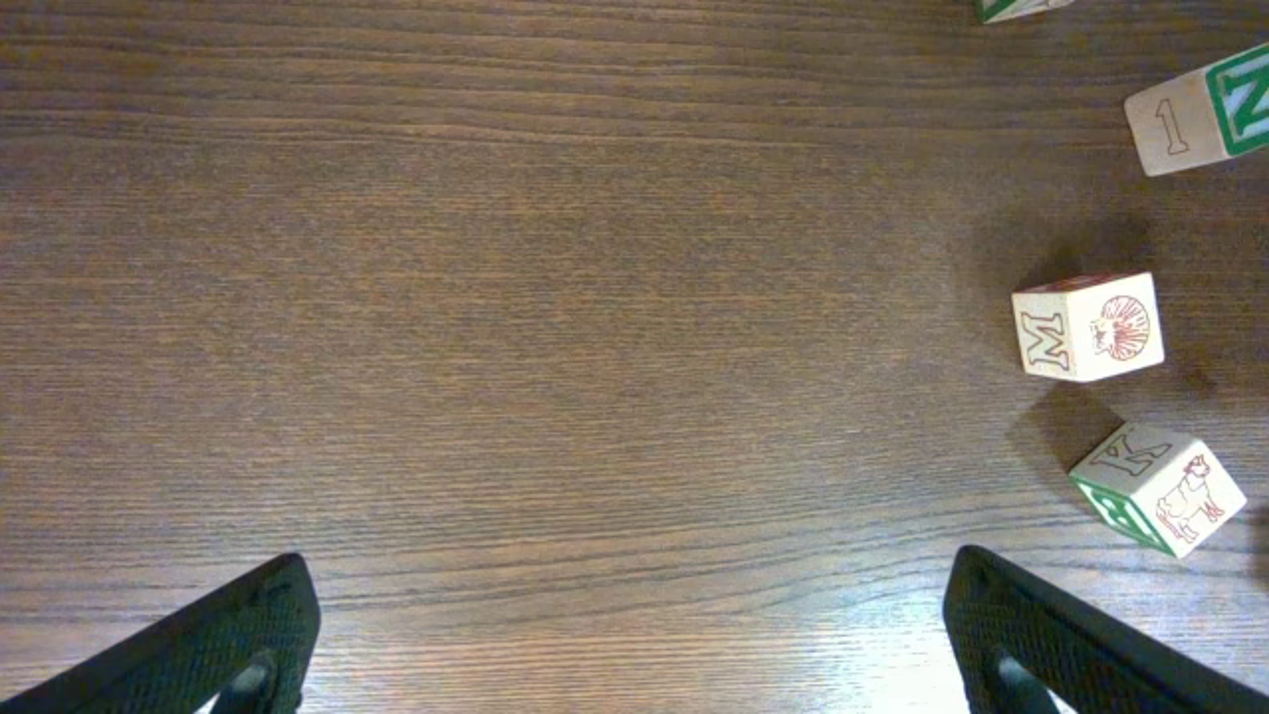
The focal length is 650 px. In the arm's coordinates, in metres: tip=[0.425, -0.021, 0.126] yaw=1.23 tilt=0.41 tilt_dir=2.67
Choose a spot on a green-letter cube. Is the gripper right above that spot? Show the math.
Green-letter cube: at (1200, 110)
Going straight down, the gripper lands at: (613, 433)
Gap right in the image ≈ 0.188 m
Gap up in the image ≈ 0.109 m
Image right, in the arm's axes = (cos(yaw), sin(yaw)) = (cos(1.23), sin(1.23)) = (0.334, 0.942)
Image up, in the arm's axes = (-sin(yaw), cos(yaw)) = (-0.942, 0.334)
Move = gap right · image right + gap up · image up = 0.188 · (0.334, 0.942) + 0.109 · (-0.942, 0.334) = (-0.040, 0.214) m
Goal = tip + move = (0.425, -0.021) + (-0.040, 0.214) = (0.385, 0.193) m
Distance to move = √((-0.040)² + 0.214²) = 0.218 m
Lined up (within 0.02 m)? 0.218 ≥ 0.02, so no
